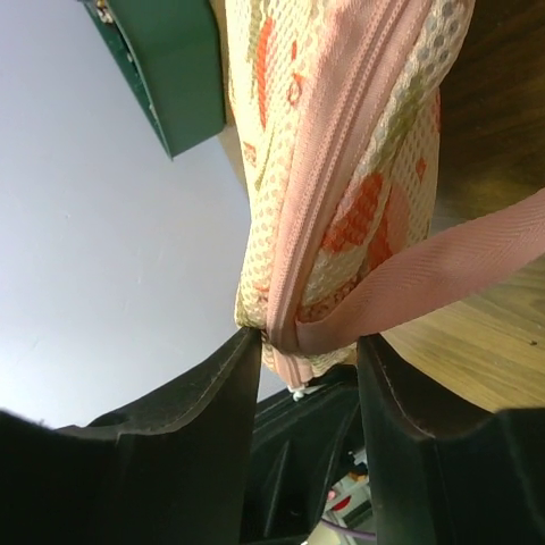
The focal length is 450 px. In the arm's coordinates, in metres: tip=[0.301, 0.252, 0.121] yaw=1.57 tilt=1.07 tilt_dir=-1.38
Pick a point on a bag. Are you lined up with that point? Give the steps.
Bag: pixel (336, 78)
Spot straight below the gripper: (307, 333)
Offset right in the picture ≈ -0.018 m (as if seen from straight overhead; perspective puts the point's pixel right of the landing spot)
Offset up in the picture ≈ 0.077 m
Picture right, in the arm's axes = (cos(yaw), sin(yaw)) = (cos(1.57), sin(1.57)) = (0.001, 1.000)
Picture up, in the arm's axes = (-sin(yaw), cos(yaw)) = (-1.000, 0.001)
Move = offset right * picture right + offset up * picture up = -0.018 * (0.001, 1.000) + 0.077 * (-1.000, 0.001) = (-0.077, -0.018) m
Goal = tip + move = (0.301, 0.252) + (-0.077, -0.018) = (0.224, 0.234) m
Length of the move = sqrt((-0.077)^2 + (-0.018)^2) = 0.079 m
Lined up (within 0.02 m)? 0.079 >= 0.02, so no
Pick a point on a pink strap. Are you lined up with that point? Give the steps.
Pink strap: pixel (475, 254)
Spot straight below the gripper: (307, 333)
Offset right in the picture ≈ 0.014 m
Offset up in the picture ≈ 0.028 m
Picture right, in the arm's axes = (cos(yaw), sin(yaw)) = (cos(1.57), sin(1.57)) = (0.001, 1.000)
Picture up, in the arm's axes = (-sin(yaw), cos(yaw)) = (-1.000, 0.001)
Move = offset right * picture right + offset up * picture up = 0.014 * (0.001, 1.000) + 0.028 * (-1.000, 0.001) = (-0.028, 0.014) m
Goal = tip + move = (0.301, 0.252) + (-0.028, 0.014) = (0.273, 0.266) m
Length of the move = sqrt((-0.028)^2 + 0.014^2) = 0.031 m
Lined up (within 0.02 m)? 0.031 >= 0.02, so no
